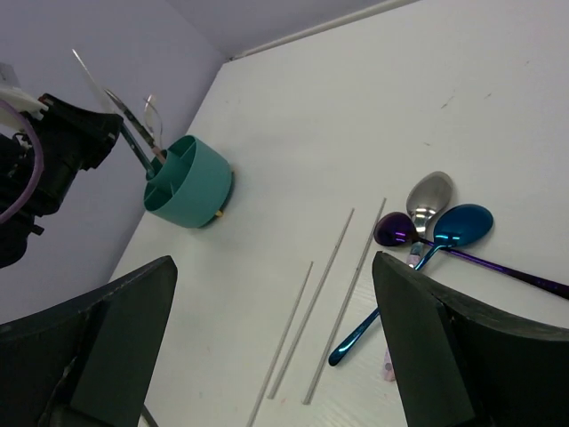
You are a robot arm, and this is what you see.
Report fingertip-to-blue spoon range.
I estimate 231 mm.
